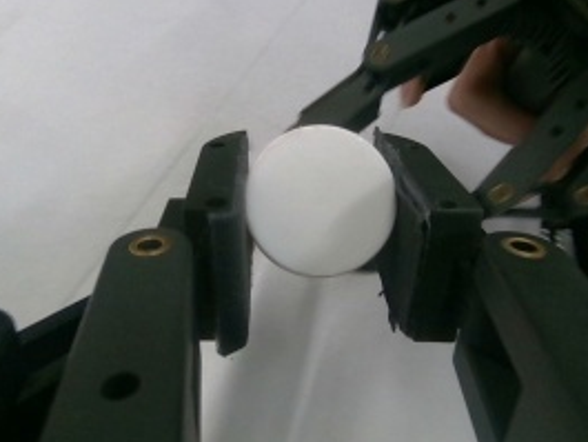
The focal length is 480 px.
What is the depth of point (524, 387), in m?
0.063
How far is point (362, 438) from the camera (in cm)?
17.9
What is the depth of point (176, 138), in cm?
23.4
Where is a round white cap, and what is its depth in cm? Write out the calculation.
Location: (320, 181)
Endpoints: (320, 125), (320, 274)
Size in the image = 274 − 125 = 149 px
Actual size ≈ 3.1 cm
Depth = focal length × actual size ÷ size in the image = 480 × 3.1 ÷ 149 = 10.0 cm
